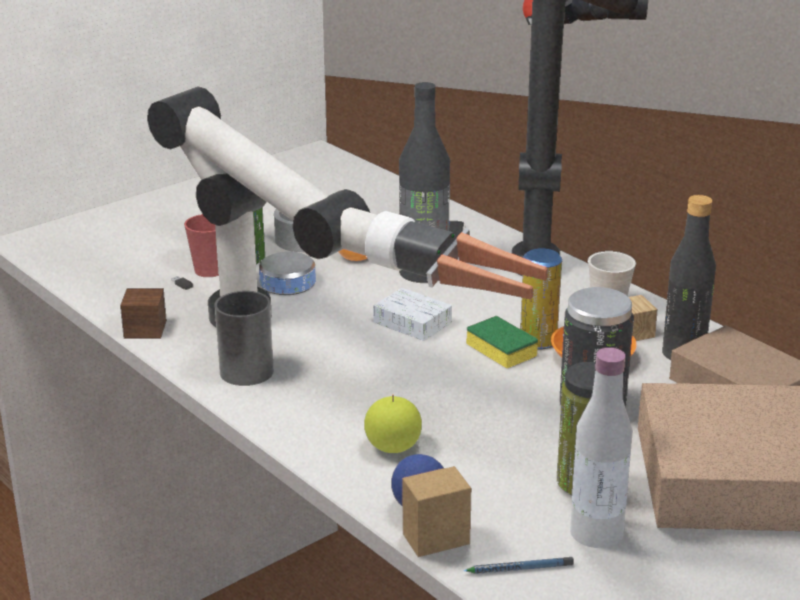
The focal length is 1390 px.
(1) Of the spot at pixel <321, 275> and the box @ <732, 361>, is the latter farther from the camera? (yes/no)
Solution: No.
(2) Say the depth of the bottle @ <424, 171>. Measure in meters.
Solution: About 2.03 meters.
(3) How far away from the viewer does the spot at pixel <696, 347> sit? Measure in meters.
Solution: About 1.85 meters.
